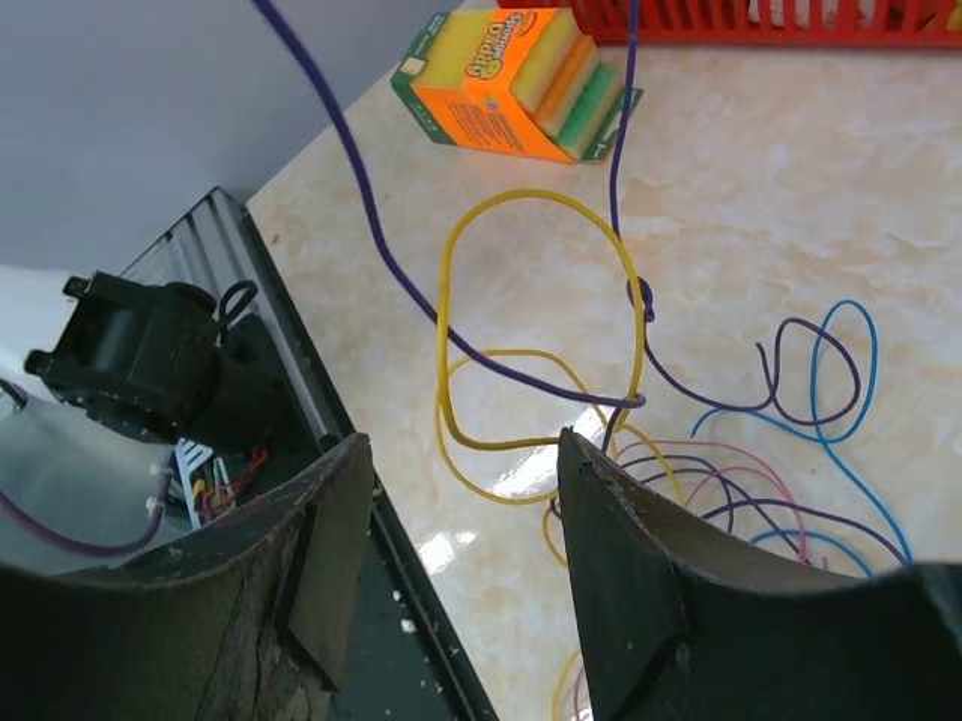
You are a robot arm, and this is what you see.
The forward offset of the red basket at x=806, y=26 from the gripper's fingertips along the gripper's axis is 11.6 in.
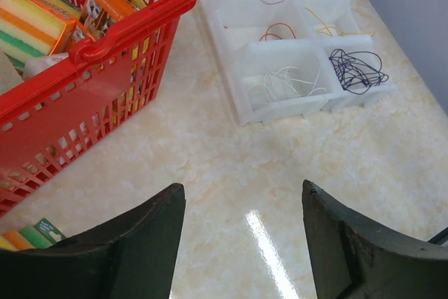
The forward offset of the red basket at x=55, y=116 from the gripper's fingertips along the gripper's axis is 5.2 in.
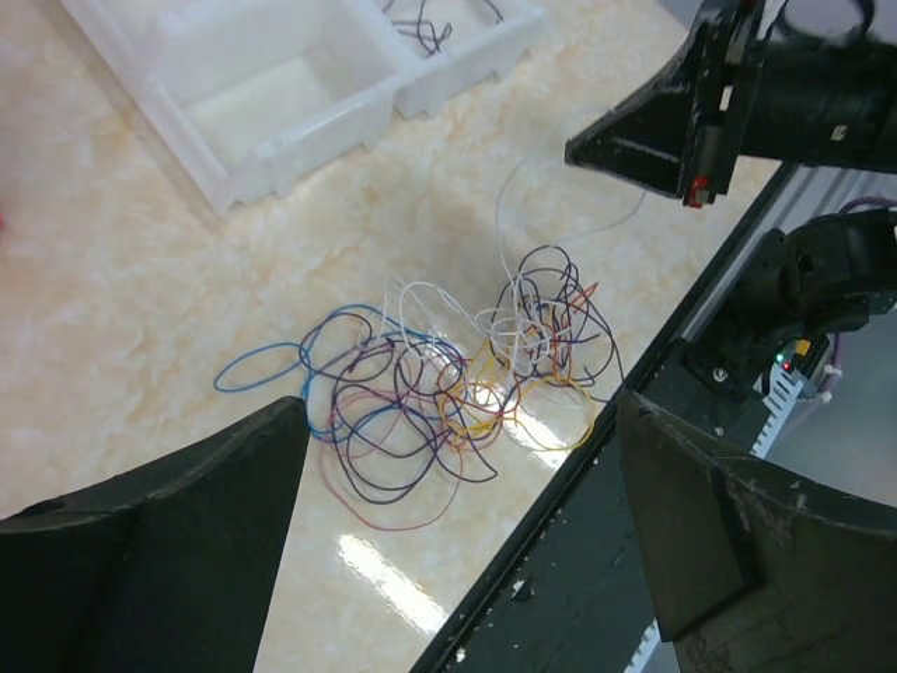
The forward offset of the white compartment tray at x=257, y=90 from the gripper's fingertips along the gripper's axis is 15.1 in.
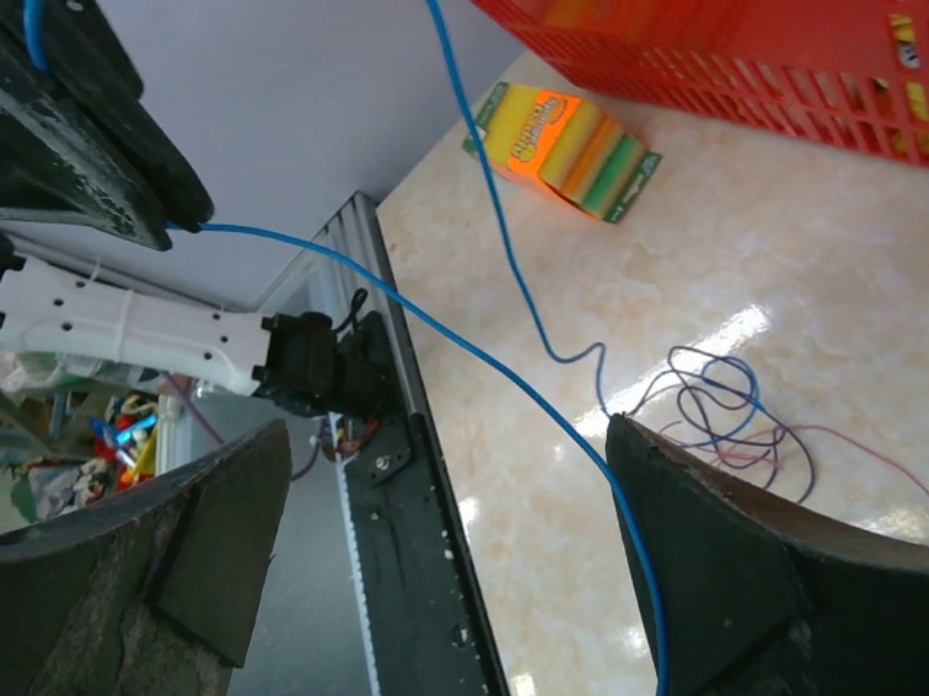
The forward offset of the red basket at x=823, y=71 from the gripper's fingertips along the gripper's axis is 8.3 in.
